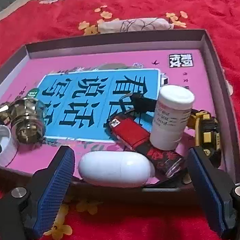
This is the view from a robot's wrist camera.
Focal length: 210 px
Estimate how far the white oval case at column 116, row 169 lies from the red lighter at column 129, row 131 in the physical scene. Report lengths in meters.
About 0.073 meters apart.
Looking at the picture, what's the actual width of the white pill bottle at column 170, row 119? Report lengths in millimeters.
26 millimeters wide.
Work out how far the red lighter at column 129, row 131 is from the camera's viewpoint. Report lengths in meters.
It's roughly 0.184 meters from the lens.
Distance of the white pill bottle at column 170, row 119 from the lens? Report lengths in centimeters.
Estimated at 15.1 centimeters.
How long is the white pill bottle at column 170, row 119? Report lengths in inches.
2.0 inches or so.
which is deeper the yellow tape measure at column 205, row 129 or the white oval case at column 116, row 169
It would be the yellow tape measure.
